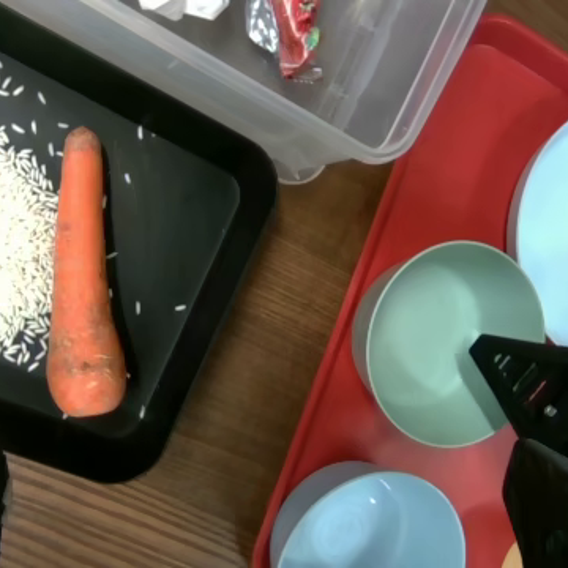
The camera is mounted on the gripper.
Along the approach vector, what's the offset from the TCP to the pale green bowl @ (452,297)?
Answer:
9 inches
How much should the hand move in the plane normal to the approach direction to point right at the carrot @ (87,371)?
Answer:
left by 3 inches and down by 3 inches
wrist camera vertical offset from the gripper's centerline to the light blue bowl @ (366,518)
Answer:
down by 8 inches
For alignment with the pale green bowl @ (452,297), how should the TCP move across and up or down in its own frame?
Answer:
right by 5 inches and down by 3 inches
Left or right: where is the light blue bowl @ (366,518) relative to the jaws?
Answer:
right
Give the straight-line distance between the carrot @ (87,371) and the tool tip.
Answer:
7 inches
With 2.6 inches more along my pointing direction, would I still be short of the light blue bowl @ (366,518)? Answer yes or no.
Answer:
yes
